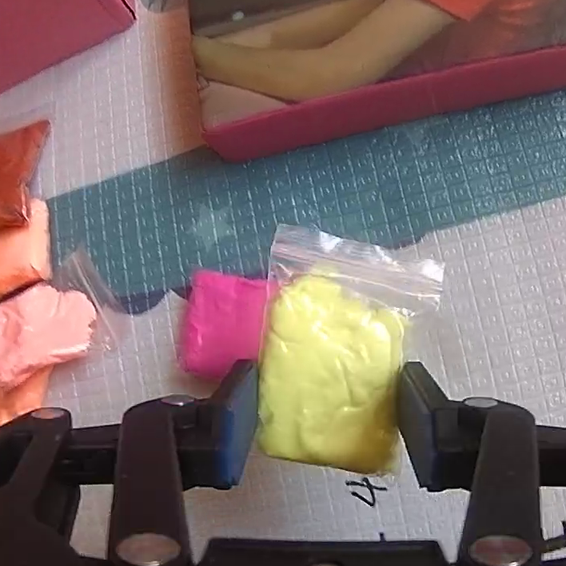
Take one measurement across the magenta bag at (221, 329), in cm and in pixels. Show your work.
True span ≈ 4.2 cm
Edge pixels: (211, 381), (232, 274)
Span in the image = √((232 − 211)² + (381 − 274)²) = 109 px
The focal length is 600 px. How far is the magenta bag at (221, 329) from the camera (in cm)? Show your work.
Depth = focal length × true span ÷ span in the image = 600 × 4.2 ÷ 109 = 23.1 cm
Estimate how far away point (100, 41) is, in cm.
27.4
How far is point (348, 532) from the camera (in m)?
0.21
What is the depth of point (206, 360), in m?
0.22
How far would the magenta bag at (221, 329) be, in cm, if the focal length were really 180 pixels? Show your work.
Depth = focal length × true span ÷ span in the image = 180 × 4.2 ÷ 109 = 6.9 cm
